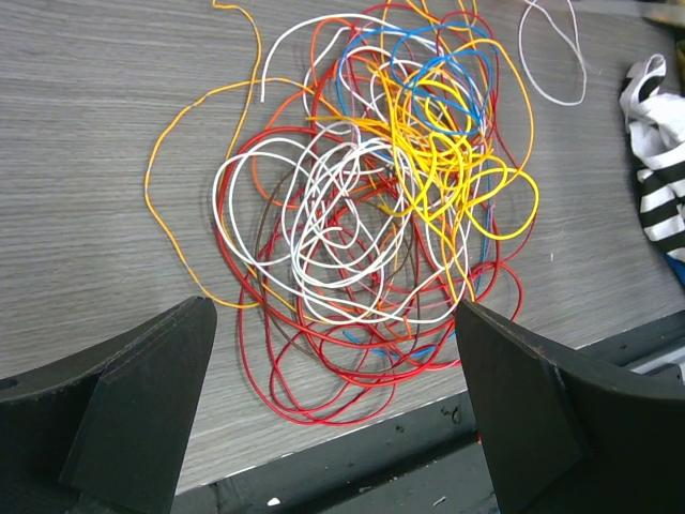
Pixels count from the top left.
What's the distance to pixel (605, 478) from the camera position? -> 2.7 inches
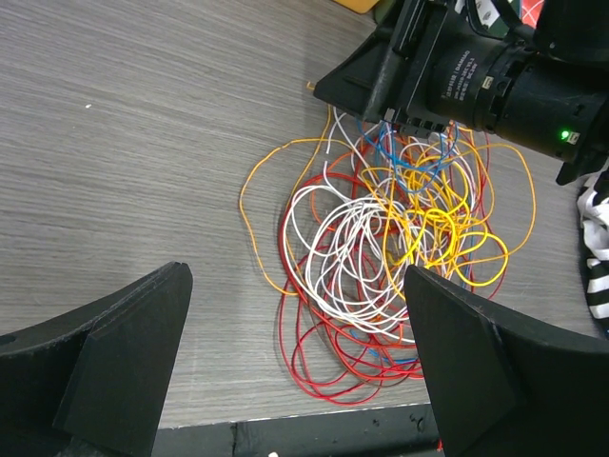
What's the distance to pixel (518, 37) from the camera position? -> 8.7 inches
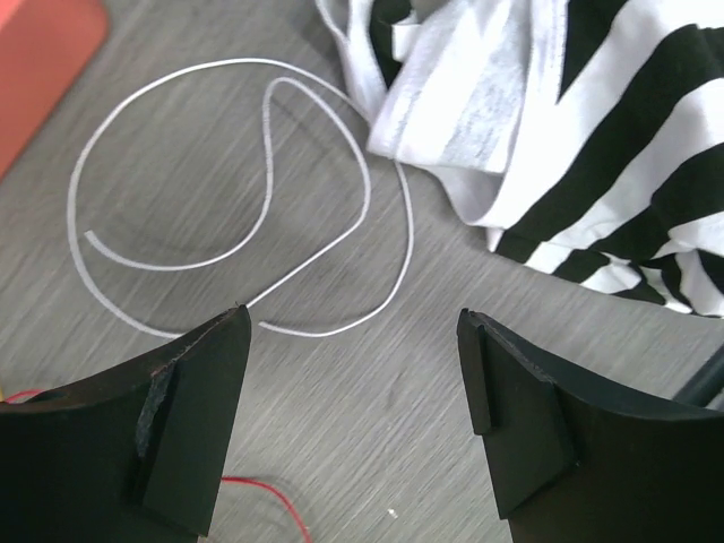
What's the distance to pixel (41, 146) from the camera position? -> 8.6 inches
